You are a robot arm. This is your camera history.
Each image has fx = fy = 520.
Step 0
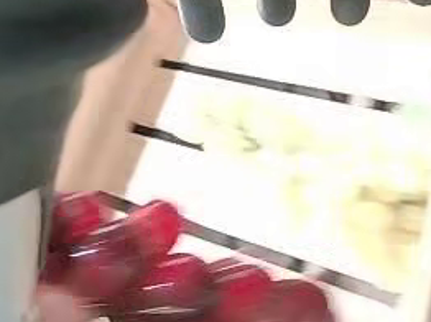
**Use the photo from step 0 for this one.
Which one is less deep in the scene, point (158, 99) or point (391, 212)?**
Point (391, 212).

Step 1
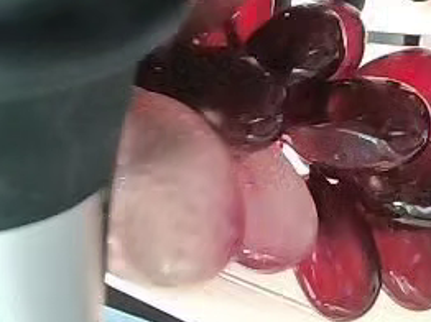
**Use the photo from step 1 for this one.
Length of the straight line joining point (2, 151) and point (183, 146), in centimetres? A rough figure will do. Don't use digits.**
Four centimetres.

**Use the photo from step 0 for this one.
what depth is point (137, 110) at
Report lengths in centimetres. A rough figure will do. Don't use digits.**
Fifty-three centimetres.

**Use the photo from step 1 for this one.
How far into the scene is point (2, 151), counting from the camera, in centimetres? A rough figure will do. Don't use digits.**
Seven centimetres.

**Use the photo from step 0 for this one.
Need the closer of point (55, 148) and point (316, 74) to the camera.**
Point (55, 148).

